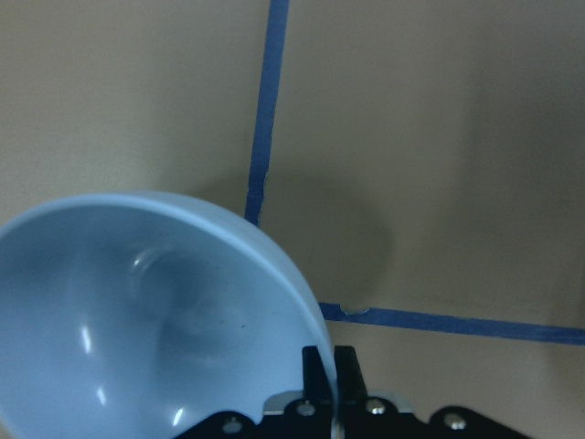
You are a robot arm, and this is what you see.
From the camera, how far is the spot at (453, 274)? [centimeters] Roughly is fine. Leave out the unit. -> 24
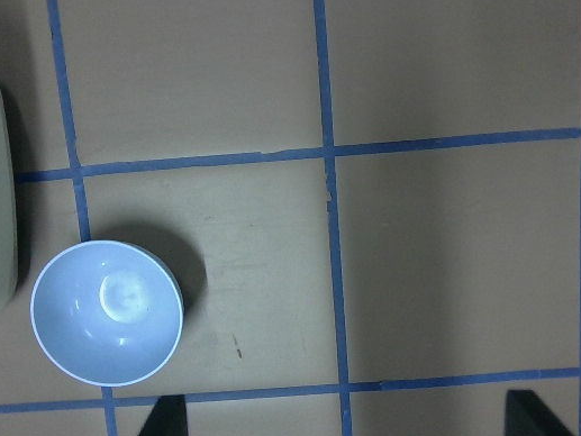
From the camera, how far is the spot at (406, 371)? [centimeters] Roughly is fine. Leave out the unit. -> 52
